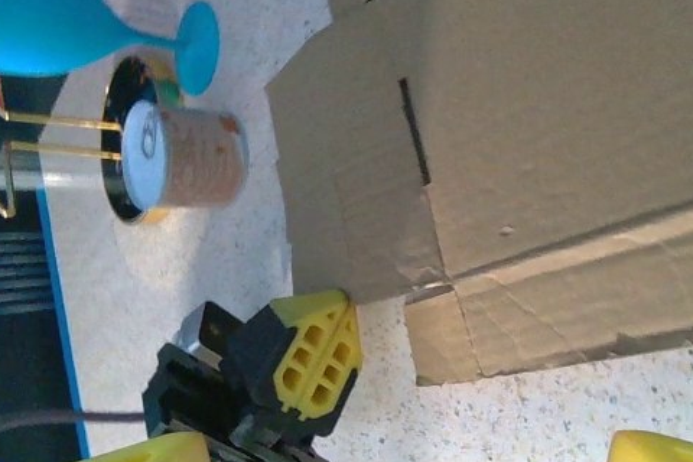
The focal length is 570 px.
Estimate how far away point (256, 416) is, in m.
0.254
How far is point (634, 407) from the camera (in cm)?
22.4
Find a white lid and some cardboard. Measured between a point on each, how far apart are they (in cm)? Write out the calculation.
White lid: pixel (142, 140), depth ≈ 40.0 cm
Cardboard: pixel (565, 126), depth ≈ 23.0 cm
Offset in the image plane ≈ 25.2 cm
Depth offset = 40.0 - 23.0 = 17.0 cm
Straight-line distance = √(offset in the image plane² + depth offset²) = √(25.2² + 17.0²) = 30.4 cm
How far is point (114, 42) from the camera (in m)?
0.408
